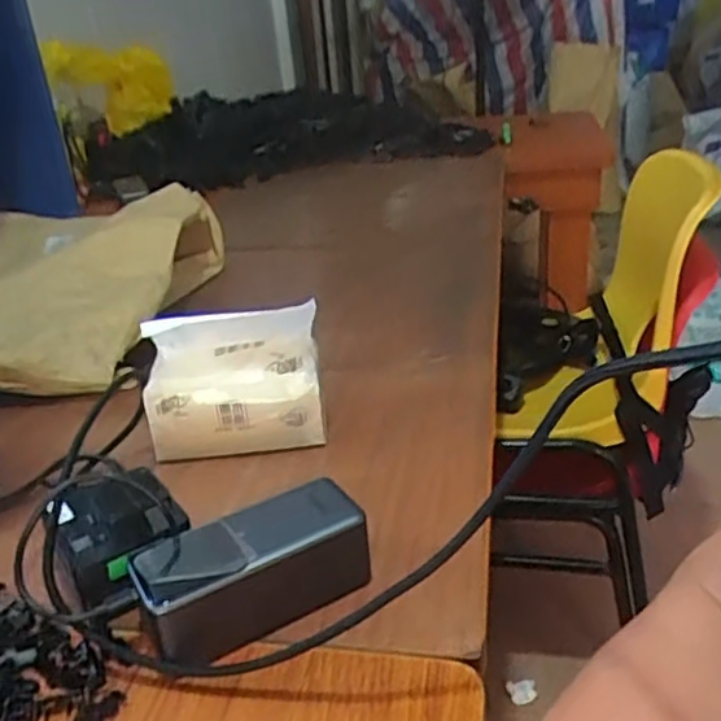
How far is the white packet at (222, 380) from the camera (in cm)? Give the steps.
Opposite edges: (143, 391), (318, 372)
True size ≈ 13.6 cm
Size in pixels = √((318 − 143)² + (391 − 372)²) = 176 px
Focal length ≈ 740 px
Distance from the camera = focal length × true size / size in pixels = 740 × 13.6 / 176 = 57.2 cm
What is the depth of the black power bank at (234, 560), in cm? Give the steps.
Opposite edges: (141, 615), (367, 527)
True size ≈ 14.0 cm
Size in pixels = √((367 − 141)² + (615 − 527)²) = 243 px
Distance from the camera = focal length × true size / size in pixels = 740 × 14.0 / 243 = 42.6 cm
